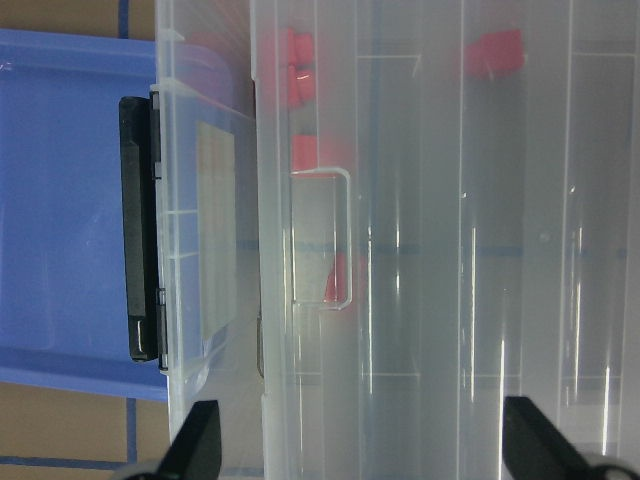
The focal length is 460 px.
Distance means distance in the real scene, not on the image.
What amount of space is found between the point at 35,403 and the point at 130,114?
354mm

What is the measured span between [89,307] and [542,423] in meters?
0.447

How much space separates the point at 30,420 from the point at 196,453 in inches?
18.51

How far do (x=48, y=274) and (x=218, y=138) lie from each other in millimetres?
256

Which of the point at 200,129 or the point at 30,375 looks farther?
the point at 30,375

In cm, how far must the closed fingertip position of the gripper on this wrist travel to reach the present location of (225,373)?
23.1

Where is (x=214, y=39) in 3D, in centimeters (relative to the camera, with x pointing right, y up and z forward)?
(-7.8, 14.6, 33.5)

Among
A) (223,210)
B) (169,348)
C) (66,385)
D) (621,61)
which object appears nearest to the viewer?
(169,348)

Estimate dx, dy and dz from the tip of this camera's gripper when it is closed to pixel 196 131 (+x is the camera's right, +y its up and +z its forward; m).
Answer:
(-0.095, 0.130, 0.144)

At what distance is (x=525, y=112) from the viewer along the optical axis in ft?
1.392

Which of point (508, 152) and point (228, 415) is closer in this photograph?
point (228, 415)

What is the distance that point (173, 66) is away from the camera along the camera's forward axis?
0.903 feet

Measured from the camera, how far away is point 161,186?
0.286m

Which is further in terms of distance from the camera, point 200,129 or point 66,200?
point 66,200

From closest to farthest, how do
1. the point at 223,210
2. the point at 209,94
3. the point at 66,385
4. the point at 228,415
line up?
the point at 209,94 → the point at 223,210 → the point at 228,415 → the point at 66,385

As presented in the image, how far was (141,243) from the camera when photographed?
0.996 ft

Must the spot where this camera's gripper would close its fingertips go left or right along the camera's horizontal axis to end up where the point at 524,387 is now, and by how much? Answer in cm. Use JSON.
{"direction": "right", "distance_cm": 18.3}

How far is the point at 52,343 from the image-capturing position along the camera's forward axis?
47.0 cm

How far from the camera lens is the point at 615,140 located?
0.421m

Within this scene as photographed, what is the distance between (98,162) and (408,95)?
30.3 centimetres

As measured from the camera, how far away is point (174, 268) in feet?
0.942

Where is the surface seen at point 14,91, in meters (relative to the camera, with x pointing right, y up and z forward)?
(-0.298, 0.146, 0.446)

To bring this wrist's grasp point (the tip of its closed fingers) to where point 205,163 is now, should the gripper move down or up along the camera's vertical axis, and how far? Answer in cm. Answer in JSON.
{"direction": "up", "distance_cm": 11.1}

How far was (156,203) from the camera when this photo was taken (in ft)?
0.953

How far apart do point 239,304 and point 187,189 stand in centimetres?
13.2

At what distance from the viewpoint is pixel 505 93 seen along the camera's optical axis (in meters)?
0.424

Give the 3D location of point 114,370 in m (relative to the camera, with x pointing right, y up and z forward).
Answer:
(-0.206, -0.127, 0.458)
